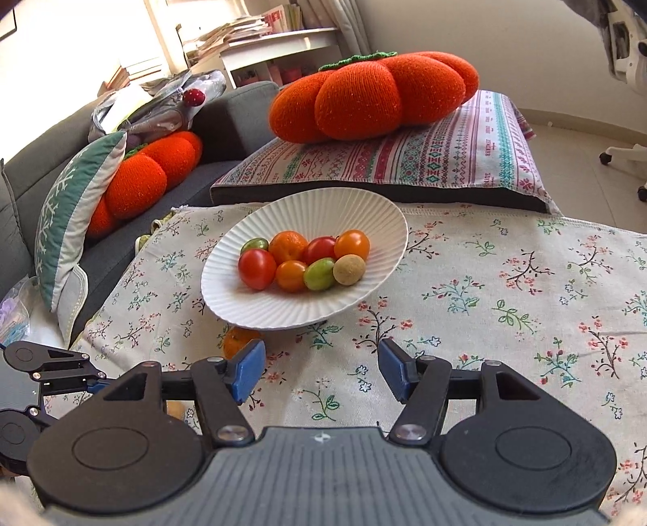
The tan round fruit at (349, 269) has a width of 0.03 m.
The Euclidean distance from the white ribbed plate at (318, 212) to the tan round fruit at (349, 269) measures 0.13 m.
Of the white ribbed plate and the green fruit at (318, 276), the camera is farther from the white ribbed plate.
